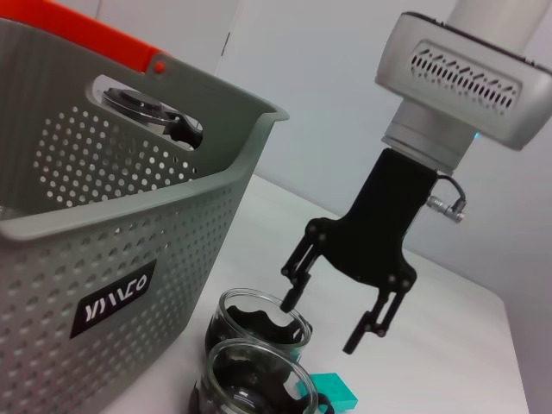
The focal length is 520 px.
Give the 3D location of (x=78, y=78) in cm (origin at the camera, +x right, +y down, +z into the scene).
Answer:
(-16.1, -11.1, 44.3)

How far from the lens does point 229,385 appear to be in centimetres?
35.8

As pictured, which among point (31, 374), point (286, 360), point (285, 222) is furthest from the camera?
point (285, 222)

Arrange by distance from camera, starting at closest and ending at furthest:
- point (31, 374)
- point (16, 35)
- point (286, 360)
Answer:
1. point (31, 374)
2. point (286, 360)
3. point (16, 35)

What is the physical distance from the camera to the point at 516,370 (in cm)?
61.2

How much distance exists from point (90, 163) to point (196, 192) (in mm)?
232

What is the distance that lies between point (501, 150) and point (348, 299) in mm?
394

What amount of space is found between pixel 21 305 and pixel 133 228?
5.8 centimetres

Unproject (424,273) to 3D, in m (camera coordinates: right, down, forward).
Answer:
(0.234, 0.096, 0.801)

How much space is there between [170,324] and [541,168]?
2.221ft

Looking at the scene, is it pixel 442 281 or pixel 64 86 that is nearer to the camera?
pixel 64 86

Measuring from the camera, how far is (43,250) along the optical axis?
186 millimetres

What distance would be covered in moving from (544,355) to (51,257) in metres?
0.87

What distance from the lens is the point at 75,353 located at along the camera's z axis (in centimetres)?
23.9

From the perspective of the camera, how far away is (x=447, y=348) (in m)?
0.59

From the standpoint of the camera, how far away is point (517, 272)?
84.4 centimetres

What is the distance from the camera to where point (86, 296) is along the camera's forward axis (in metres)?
0.23

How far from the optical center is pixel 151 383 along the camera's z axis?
1.183 feet

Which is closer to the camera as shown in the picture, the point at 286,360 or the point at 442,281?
the point at 286,360

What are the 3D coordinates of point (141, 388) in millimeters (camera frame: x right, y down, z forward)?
(-86, 118, 351)

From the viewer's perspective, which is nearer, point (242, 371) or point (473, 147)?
point (242, 371)

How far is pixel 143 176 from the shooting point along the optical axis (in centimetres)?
44.2

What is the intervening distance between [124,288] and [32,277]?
0.227ft
